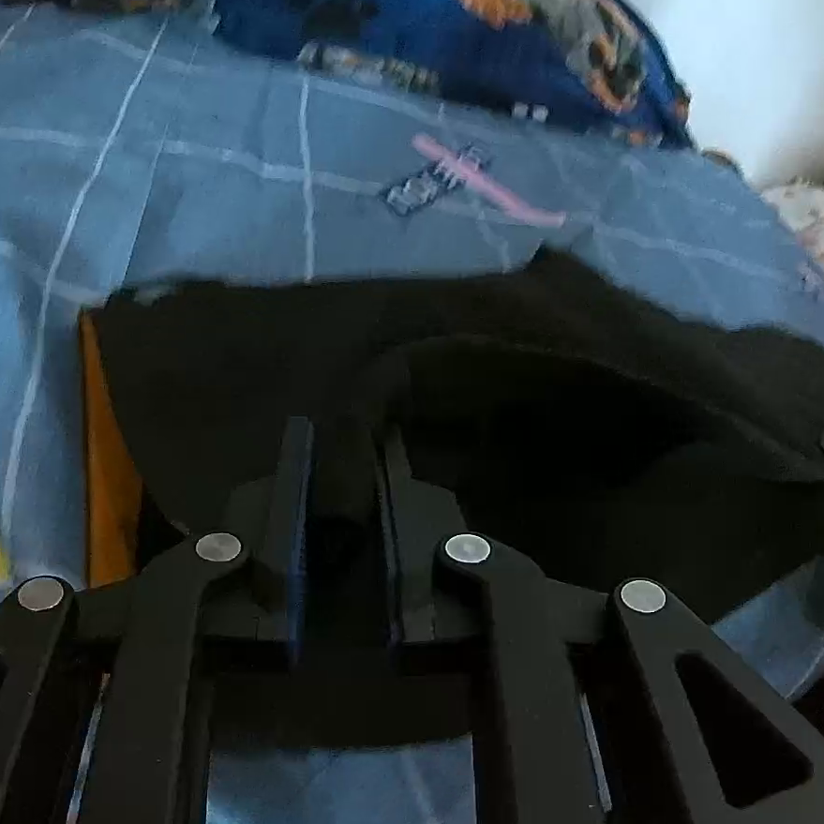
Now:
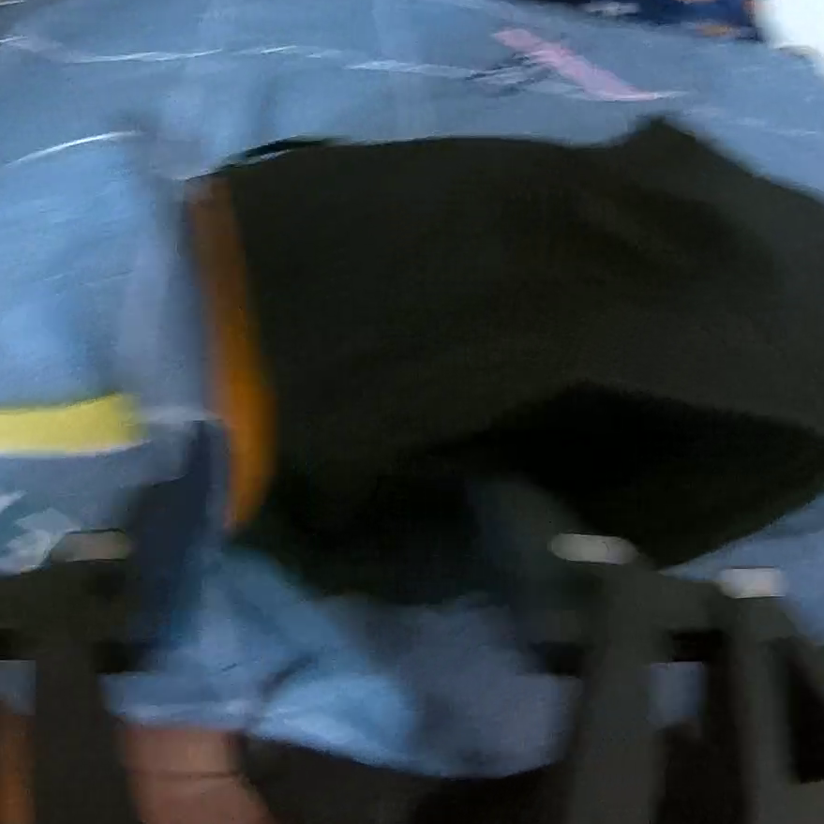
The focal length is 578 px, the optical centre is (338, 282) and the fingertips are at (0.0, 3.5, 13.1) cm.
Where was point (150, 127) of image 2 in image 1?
[47, 230]
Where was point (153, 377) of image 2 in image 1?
[30, 514]
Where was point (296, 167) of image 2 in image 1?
[187, 309]
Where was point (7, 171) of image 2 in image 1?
out of view
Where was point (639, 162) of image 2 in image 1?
[532, 295]
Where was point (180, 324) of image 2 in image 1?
[57, 465]
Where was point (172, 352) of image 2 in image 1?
[47, 495]
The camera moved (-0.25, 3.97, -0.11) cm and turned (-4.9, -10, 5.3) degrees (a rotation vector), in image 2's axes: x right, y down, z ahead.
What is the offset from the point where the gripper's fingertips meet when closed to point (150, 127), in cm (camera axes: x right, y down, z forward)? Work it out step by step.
In image 1: (47, 230)
Lens distortion: too large to triangulate
Depth by eye ~ 25.6 cm
Right of the camera ~ -8.9 cm
Down from the camera ~ -7.3 cm
Offset = (right, down, depth) - fingertips = (-8.9, -7.3, 25.6) - (0.0, 3.5, 13.1) = (-8.9, -10.8, 12.5) cm
If I closed now, would that point be between the fingertips? no
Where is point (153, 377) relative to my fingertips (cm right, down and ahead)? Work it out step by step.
In image 1: (30, 514)
Lens distortion: too large to triangulate
Depth by eye ~ 17.0 cm
Right of the camera ~ -5.7 cm
Down from the camera ~ 2.9 cm
Offset = (right, down, depth) - fingertips = (-5.7, 2.9, 17.0) - (0.0, 3.5, 13.1) = (-5.7, -0.6, 3.9) cm
If I closed now, would that point be between the fingertips? no
